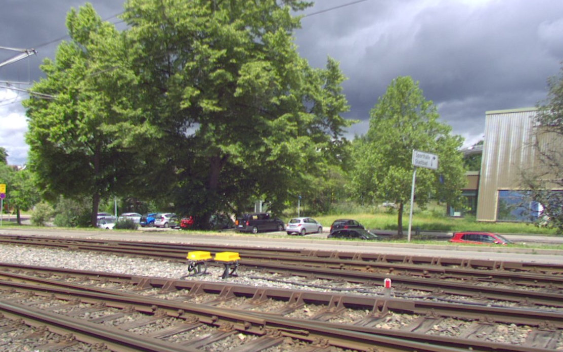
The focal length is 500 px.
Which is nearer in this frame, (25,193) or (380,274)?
(380,274)

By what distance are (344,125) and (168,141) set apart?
917 cm

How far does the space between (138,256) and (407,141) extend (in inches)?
1057

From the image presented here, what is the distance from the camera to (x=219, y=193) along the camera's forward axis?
27.0 meters

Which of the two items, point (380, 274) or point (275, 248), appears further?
point (275, 248)

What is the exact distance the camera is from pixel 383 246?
1673cm

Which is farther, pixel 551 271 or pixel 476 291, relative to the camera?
pixel 551 271

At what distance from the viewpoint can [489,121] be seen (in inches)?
1940

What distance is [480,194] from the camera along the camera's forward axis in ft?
156

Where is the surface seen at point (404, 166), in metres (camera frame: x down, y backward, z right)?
(-0.63, -37.73, 8.89)

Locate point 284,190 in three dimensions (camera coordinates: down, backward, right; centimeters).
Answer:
(80, -2787, 12)

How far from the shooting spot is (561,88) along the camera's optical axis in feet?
65.5

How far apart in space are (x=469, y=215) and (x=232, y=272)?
4263 centimetres

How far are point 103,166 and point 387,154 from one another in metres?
19.9

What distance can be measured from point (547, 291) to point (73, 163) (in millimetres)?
28930

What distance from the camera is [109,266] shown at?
11.2m

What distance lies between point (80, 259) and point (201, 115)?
39.5ft

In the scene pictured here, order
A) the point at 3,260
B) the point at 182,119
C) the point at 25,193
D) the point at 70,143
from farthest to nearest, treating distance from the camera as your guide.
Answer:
the point at 25,193 > the point at 70,143 > the point at 182,119 > the point at 3,260

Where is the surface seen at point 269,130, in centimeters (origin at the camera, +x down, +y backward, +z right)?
(-195, -2256, -55)

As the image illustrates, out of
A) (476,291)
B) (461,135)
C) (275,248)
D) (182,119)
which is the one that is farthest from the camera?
(461,135)

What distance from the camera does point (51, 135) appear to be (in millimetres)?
27997

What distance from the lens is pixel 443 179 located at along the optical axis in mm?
41788

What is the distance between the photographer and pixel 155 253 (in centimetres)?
1383
